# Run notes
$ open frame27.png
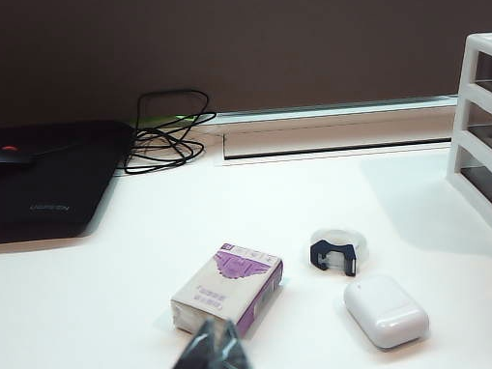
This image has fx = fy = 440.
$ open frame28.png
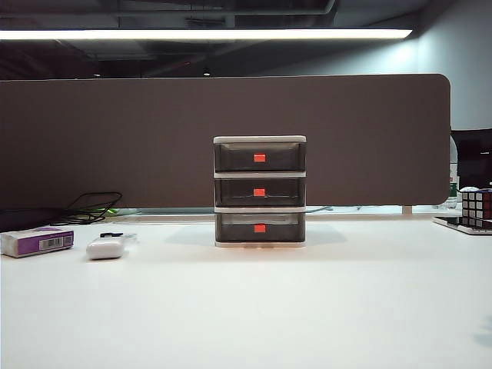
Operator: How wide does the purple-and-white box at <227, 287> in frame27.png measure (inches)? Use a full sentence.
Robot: The physical width of the purple-and-white box at <227, 287> in frame27.png comes out to 2.2 inches.
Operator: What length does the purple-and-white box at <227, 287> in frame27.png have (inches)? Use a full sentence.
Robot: The true length of the purple-and-white box at <227, 287> in frame27.png, not its pixel size, is 3.2 inches.
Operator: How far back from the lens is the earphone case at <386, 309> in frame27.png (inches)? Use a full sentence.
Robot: The earphone case at <386, 309> in frame27.png lies at roughly 11.7 inches from the camera.
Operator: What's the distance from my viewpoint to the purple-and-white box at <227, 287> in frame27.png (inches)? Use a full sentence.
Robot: The depth of the purple-and-white box at <227, 287> in frame27.png is 12.3 inches.
